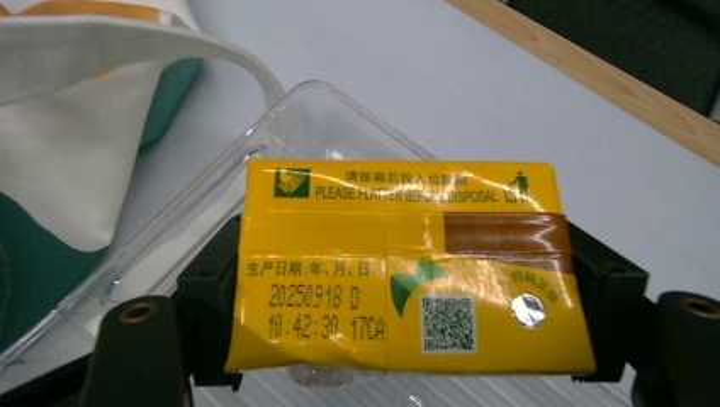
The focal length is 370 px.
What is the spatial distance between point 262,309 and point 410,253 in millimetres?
30

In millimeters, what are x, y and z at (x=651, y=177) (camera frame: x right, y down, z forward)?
(199, -18, 250)

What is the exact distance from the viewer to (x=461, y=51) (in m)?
0.276

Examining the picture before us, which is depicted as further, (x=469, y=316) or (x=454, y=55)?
(x=454, y=55)

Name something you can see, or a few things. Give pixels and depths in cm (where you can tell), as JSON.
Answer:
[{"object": "carton", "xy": [340, 280], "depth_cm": 7.1}, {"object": "tray", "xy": [315, 105]}]

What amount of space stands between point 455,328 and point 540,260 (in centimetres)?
2.2

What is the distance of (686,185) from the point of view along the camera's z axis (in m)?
0.250

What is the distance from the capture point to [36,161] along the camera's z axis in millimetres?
171

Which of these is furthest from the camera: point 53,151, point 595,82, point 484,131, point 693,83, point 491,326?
point 693,83

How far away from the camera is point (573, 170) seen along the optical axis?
0.248 metres

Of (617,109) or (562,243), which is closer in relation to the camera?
(562,243)

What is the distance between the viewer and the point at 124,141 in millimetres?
187

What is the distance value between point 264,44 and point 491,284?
24.9cm

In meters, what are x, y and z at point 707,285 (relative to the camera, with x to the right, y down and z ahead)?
(0.215, 0.051, 0.227)

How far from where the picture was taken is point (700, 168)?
25.5 cm

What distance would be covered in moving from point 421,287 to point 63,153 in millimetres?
189

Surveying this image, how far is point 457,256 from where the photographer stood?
7.2 cm

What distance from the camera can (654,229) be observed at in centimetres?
23.7
